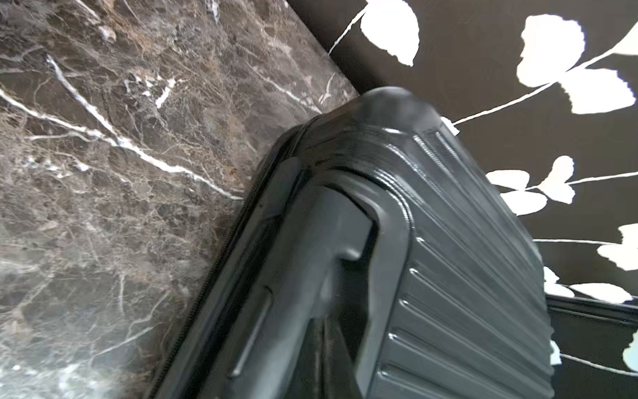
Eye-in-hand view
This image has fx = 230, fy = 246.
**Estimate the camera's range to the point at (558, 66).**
I'd estimate 307 millimetres.

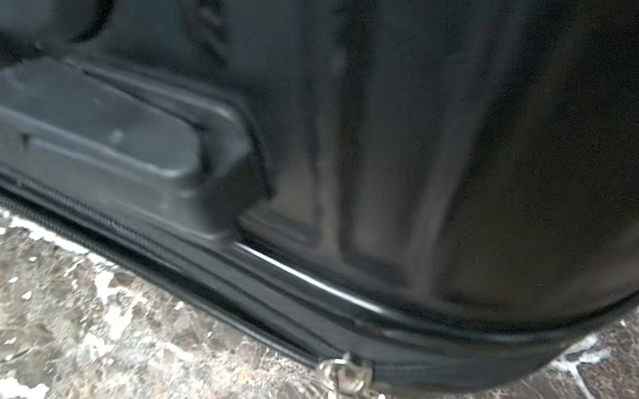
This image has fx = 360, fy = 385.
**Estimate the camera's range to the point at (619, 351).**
I'd estimate 196 millimetres.

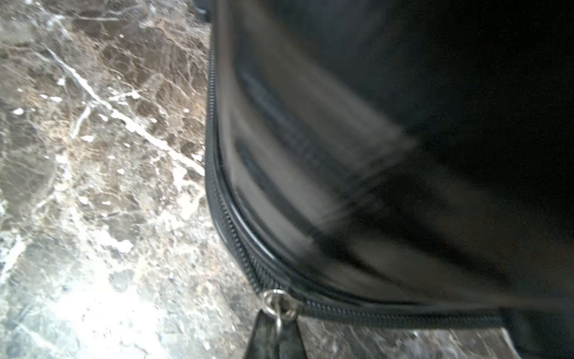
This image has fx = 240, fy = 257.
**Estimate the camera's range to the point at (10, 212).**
I'd estimate 175 millimetres.

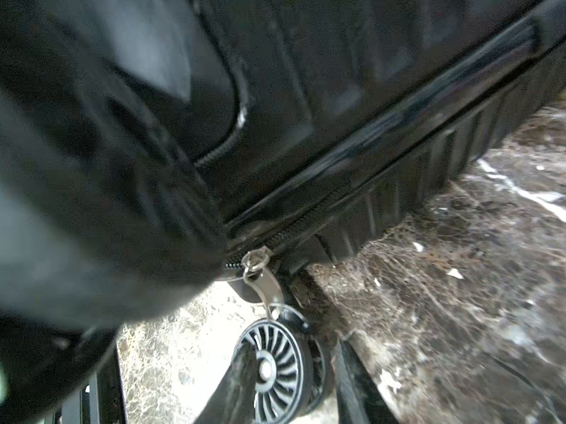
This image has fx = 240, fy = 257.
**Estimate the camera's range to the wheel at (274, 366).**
I'd estimate 128 millimetres.

